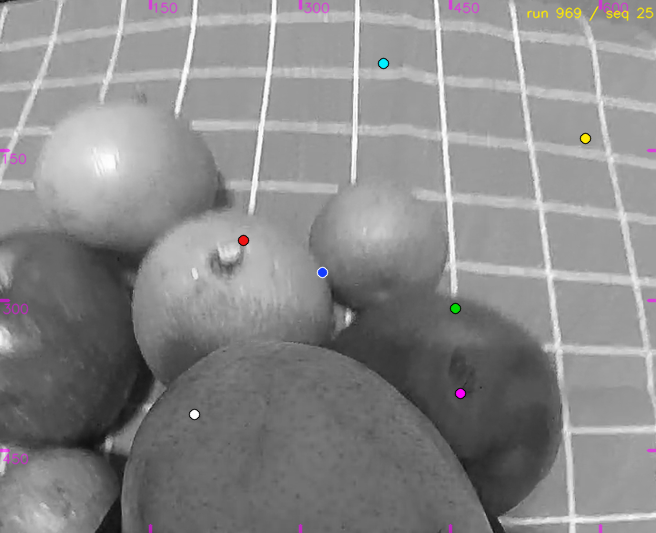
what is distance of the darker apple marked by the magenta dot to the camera 130 mm
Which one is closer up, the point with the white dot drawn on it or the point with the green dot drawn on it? the point with the white dot drawn on it
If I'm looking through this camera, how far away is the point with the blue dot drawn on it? 172 mm
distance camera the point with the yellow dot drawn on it 243 mm
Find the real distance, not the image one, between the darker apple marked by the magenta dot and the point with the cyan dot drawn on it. 178 mm
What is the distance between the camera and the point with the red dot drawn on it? 159 mm
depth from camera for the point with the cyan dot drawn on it 255 mm
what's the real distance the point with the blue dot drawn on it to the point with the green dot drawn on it 44 mm
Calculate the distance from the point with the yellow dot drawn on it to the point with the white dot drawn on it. 229 mm
